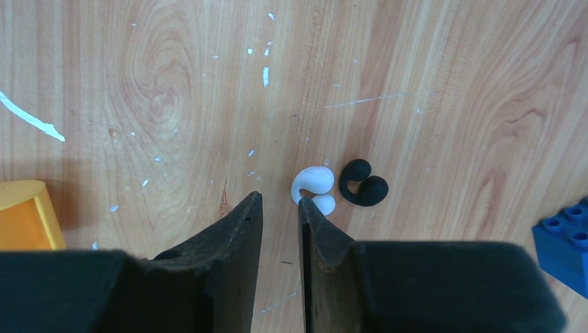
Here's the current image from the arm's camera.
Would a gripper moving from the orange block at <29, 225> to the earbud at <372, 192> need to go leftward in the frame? no
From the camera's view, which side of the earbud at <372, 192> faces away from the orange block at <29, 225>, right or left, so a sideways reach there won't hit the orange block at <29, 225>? right
